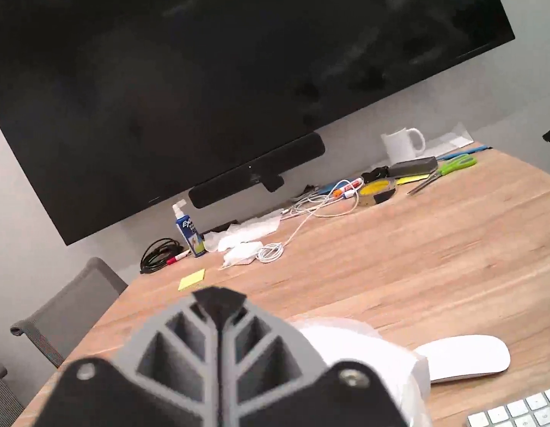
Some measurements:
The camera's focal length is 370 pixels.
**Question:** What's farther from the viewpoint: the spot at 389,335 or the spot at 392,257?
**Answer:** the spot at 392,257

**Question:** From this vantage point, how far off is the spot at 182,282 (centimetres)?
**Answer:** 103.7 cm

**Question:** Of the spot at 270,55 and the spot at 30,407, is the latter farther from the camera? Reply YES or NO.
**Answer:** NO

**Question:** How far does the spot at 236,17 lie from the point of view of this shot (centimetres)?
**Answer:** 104.1 cm

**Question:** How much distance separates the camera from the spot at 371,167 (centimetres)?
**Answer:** 130.3 cm

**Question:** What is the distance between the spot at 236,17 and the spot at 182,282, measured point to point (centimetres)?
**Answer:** 78.4 cm

